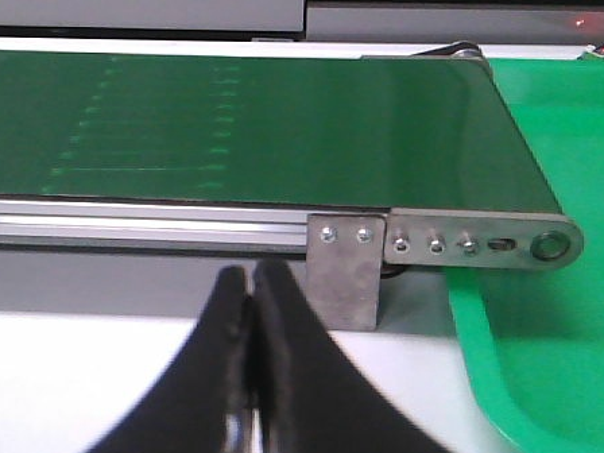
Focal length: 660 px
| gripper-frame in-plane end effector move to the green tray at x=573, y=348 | right by 14 cm and down by 13 cm |
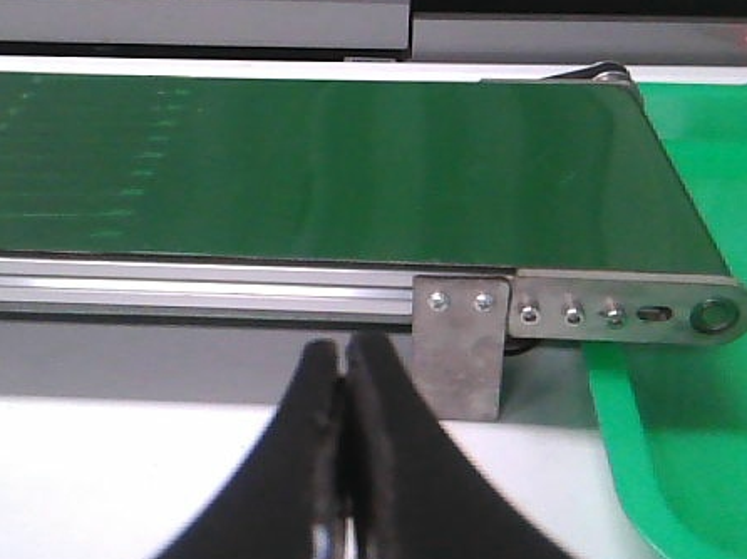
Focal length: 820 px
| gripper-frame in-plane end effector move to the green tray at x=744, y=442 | right by 14 cm and down by 13 cm |
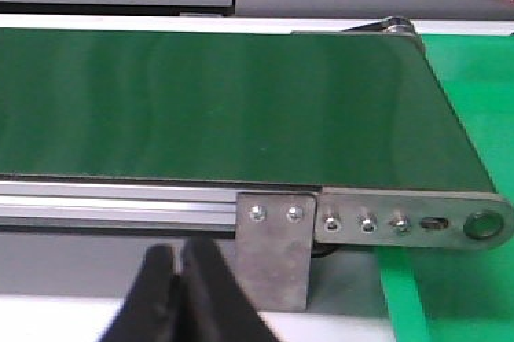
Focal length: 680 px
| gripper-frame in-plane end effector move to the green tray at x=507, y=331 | right by 14 cm and down by 13 cm |
